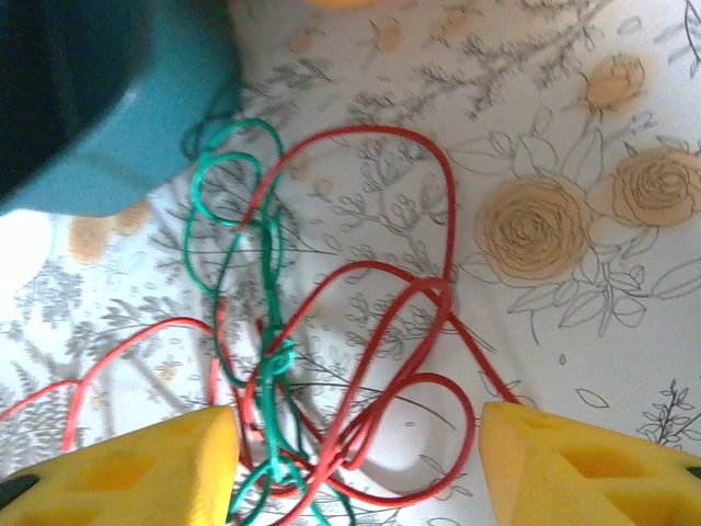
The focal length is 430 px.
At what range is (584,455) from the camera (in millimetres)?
71

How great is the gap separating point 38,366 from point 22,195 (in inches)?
5.40

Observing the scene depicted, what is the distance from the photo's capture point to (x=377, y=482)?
6.75 inches

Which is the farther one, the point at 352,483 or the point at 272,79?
the point at 272,79

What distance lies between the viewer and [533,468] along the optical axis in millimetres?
68

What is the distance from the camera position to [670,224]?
0.445 ft

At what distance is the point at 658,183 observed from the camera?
0.14m

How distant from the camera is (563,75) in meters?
0.15

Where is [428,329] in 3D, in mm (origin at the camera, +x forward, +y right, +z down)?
(168, 29, 26)

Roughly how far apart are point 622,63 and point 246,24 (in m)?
0.18

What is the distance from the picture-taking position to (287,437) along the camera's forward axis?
19.1 centimetres

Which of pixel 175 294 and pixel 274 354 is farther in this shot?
pixel 175 294

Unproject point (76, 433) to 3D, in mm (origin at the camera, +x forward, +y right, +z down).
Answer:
(258, -170, 104)

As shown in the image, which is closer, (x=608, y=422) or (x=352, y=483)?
(x=608, y=422)

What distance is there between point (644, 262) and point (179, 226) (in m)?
0.21

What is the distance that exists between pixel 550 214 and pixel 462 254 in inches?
1.34

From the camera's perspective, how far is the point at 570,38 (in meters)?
0.15
